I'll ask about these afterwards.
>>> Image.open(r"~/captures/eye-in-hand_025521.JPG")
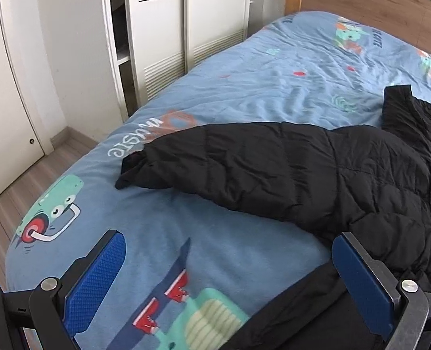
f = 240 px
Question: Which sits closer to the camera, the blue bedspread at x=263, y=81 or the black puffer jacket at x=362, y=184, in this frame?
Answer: The black puffer jacket

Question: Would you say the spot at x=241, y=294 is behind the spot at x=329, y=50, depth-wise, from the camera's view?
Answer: No

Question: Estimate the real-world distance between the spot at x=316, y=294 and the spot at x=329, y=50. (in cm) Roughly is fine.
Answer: 109 centimetres

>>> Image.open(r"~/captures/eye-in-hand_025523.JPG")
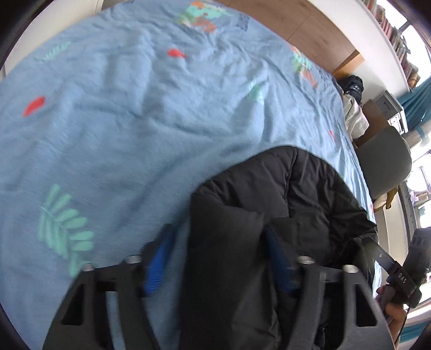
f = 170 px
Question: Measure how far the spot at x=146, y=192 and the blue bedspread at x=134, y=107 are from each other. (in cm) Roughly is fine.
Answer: 11 centimetres

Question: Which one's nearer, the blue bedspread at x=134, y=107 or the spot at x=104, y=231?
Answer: The spot at x=104, y=231

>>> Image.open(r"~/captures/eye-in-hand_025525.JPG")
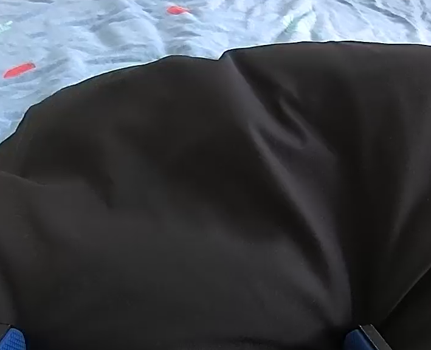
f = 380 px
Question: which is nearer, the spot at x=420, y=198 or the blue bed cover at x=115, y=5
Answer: The spot at x=420, y=198

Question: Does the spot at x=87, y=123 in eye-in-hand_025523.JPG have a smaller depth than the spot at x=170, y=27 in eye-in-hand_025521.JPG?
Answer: Yes

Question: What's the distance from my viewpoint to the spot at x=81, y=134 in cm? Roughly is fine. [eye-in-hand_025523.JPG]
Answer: 13 centimetres

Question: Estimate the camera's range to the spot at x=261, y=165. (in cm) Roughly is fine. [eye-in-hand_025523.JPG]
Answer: 15 centimetres

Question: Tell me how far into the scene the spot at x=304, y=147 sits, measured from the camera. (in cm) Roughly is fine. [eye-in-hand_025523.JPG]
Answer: 31 centimetres

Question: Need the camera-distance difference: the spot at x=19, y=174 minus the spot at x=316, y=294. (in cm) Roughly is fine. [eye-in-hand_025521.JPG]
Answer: 84 centimetres

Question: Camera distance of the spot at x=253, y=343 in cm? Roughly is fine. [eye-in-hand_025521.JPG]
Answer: 21 centimetres

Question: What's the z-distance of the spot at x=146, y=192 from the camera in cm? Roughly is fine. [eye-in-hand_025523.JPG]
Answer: 14 centimetres

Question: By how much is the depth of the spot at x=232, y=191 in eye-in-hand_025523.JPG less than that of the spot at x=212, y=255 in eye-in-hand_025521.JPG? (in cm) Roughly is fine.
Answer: 18 centimetres

